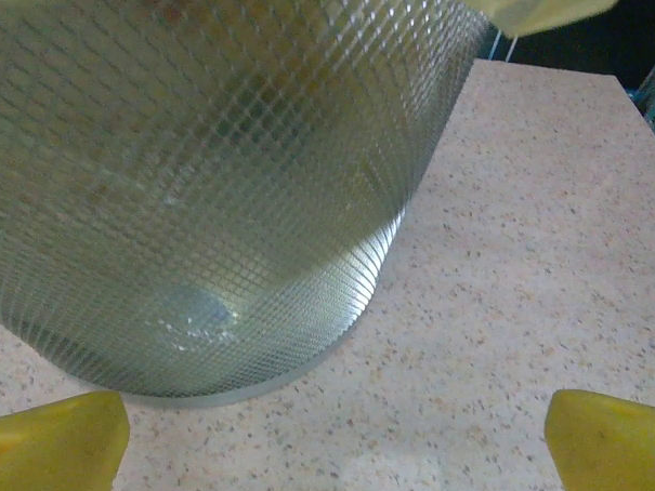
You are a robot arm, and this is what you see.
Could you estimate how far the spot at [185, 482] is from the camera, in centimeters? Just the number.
17.8
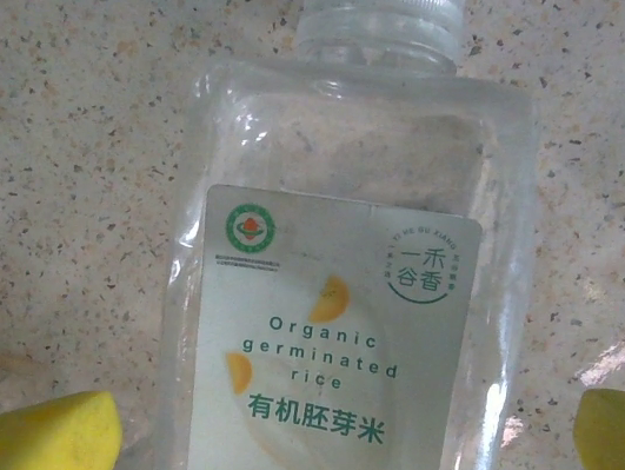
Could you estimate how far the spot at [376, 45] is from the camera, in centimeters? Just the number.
14.0
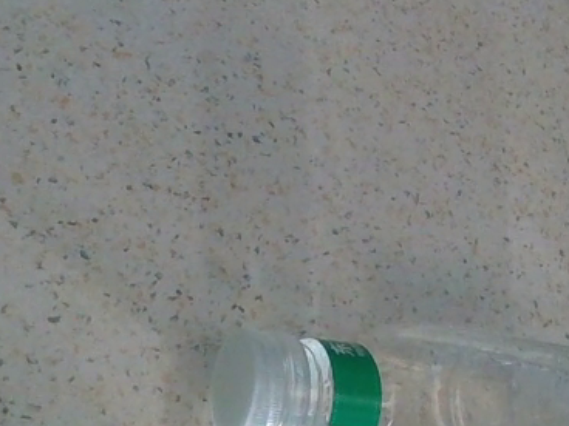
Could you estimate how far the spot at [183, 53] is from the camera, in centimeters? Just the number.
26.0
